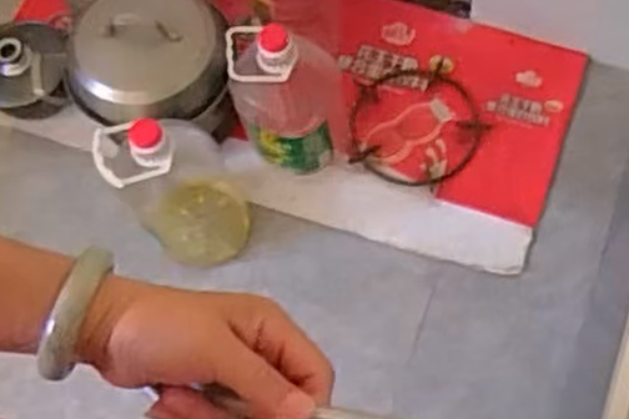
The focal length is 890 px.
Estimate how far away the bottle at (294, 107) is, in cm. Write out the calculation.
Edges: (284, 27), (285, 169)
Actual size: about 21.1 cm
Apparent size = sqrt((285 - 284)^2 + (169 - 27)^2) = 142 px
Distance from the camera = focal length * actual size / apparent size = 890 * 21.1 / 142 = 132.2 cm
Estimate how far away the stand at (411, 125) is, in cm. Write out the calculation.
Edges: (349, 125), (491, 125)
Actual size: about 23.4 cm
Apparent size = 491 - 349 = 142 px
Distance from the camera = focal length * actual size / apparent size = 890 * 23.4 / 142 = 146.7 cm
